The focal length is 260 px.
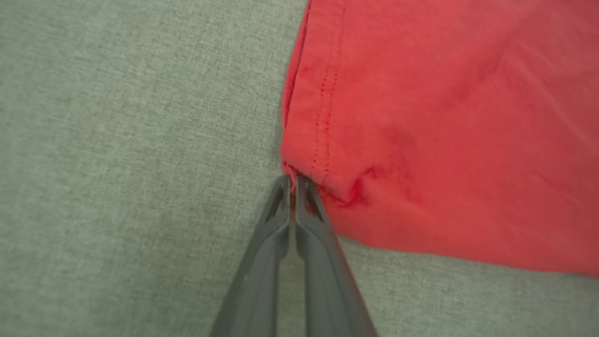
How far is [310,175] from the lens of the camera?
99mm

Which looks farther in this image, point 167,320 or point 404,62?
point 404,62

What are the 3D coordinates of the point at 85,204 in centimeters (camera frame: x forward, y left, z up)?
(7.9, 6.9, -1.2)

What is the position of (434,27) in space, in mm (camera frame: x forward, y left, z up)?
(136, -73, 77)

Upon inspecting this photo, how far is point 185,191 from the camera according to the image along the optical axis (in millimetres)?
87

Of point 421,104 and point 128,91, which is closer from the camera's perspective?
point 128,91

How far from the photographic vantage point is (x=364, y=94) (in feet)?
0.38

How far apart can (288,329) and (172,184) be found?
63 millimetres

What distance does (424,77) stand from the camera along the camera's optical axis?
12.5 centimetres

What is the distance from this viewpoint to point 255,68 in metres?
0.10

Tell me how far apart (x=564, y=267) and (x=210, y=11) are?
20.0cm

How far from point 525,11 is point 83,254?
0.26 m

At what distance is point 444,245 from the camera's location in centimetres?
11.2

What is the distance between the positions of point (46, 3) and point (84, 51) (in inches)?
1.13

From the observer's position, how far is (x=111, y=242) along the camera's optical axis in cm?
7.9

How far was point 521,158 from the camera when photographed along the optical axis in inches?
5.20

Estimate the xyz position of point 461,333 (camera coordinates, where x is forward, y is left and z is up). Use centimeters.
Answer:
(10.1, -6.3, -6.4)

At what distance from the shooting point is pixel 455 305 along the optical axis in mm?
102

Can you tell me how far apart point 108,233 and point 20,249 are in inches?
1.03

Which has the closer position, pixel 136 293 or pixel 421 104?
pixel 136 293

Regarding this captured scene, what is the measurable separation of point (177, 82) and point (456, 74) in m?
0.13
